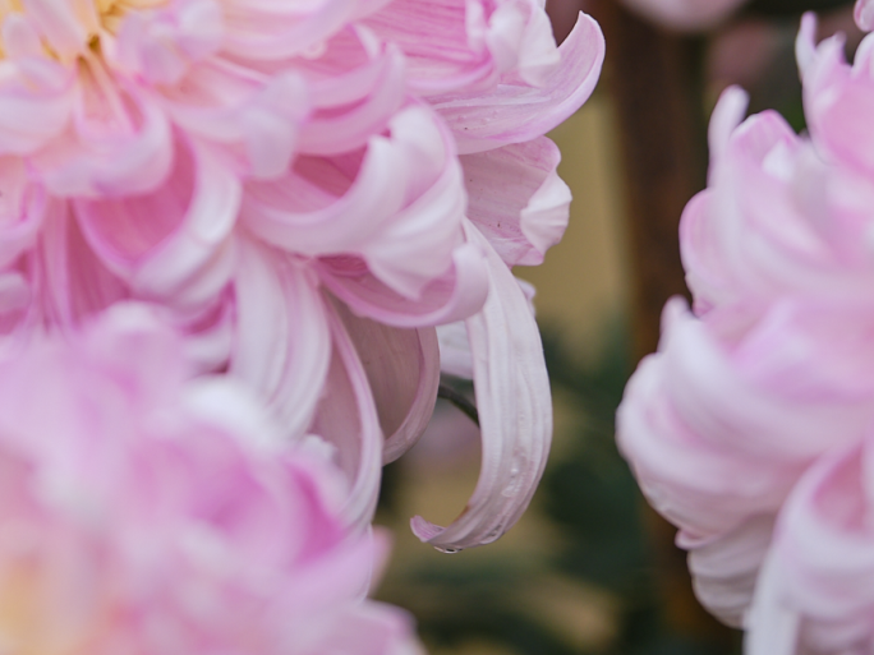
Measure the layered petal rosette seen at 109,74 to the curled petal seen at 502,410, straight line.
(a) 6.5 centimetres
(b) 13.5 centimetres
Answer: (a)
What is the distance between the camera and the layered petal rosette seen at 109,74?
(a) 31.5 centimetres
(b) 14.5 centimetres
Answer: (a)
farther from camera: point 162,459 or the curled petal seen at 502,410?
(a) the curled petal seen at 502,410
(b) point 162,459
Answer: (a)
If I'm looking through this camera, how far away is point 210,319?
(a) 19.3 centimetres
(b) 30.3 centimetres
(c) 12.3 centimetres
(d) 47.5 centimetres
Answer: (b)
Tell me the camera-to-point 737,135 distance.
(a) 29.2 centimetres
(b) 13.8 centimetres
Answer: (a)
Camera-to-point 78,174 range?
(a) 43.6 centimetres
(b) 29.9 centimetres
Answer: (b)
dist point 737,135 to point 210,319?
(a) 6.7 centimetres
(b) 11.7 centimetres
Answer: (a)
